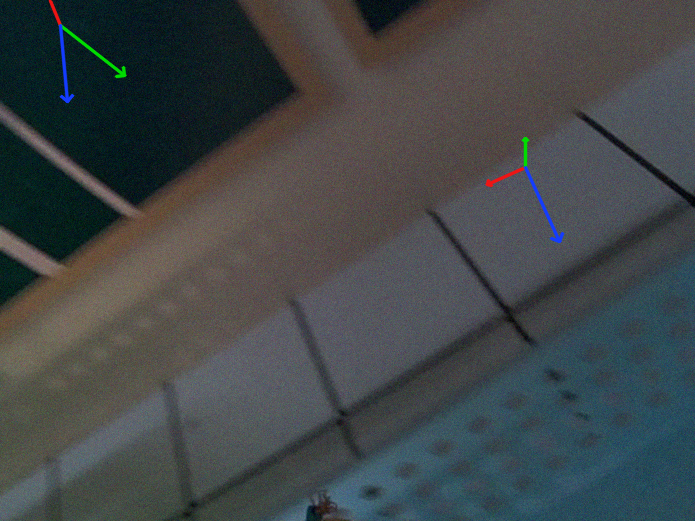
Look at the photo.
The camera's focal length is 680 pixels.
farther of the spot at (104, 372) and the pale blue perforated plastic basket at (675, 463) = The spot at (104, 372)
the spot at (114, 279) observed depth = 37.3 cm
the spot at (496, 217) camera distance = 38.7 cm
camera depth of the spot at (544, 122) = 40.3 cm
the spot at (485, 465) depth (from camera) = 24.7 cm
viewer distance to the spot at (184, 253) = 37.8 cm
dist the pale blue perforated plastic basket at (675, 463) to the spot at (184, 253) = 25.8 cm
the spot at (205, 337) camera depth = 41.8 cm
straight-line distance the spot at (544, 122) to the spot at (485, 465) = 22.7 cm
